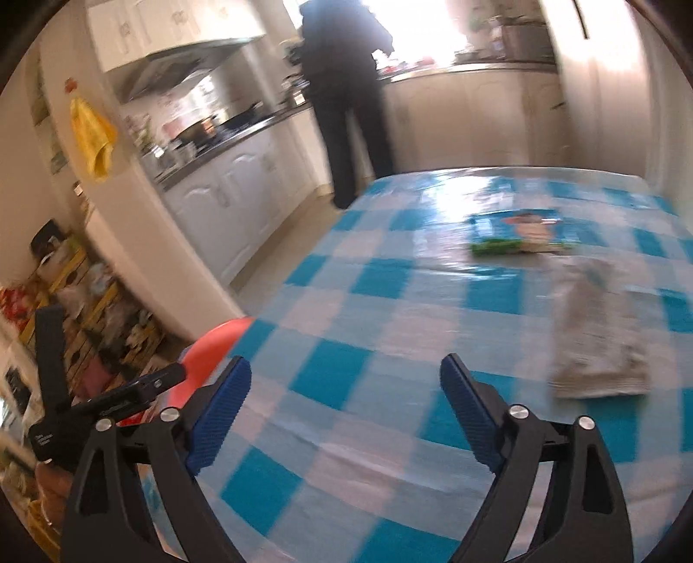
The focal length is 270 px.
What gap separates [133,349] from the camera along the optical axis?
3.277ft

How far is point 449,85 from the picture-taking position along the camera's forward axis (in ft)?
3.836

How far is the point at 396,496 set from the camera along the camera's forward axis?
120 millimetres

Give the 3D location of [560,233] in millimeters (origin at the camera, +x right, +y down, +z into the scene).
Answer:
(225, -57, 213)

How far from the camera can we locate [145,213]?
2.400 ft

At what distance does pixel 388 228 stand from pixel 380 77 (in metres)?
1.399

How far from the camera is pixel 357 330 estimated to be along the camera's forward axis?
0.230 m

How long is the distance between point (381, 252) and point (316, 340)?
0.129 metres

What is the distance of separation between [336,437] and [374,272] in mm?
171

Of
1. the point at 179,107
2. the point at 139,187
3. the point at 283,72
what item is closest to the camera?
the point at 139,187

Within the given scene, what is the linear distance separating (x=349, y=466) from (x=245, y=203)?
5.227 ft

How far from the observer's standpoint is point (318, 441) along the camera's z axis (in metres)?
0.163

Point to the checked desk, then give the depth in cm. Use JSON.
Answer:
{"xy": [390, 303], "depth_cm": 24.1}

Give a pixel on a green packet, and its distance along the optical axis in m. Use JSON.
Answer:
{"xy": [520, 232], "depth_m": 0.233}

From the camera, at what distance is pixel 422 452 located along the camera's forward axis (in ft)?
0.448

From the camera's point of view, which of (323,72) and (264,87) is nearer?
(323,72)

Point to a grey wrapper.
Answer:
[598, 338]

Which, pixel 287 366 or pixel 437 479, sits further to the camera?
pixel 287 366

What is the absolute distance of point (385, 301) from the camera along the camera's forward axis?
24.5 cm

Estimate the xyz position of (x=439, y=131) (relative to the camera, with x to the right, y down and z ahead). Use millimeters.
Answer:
(580, -995, 1427)
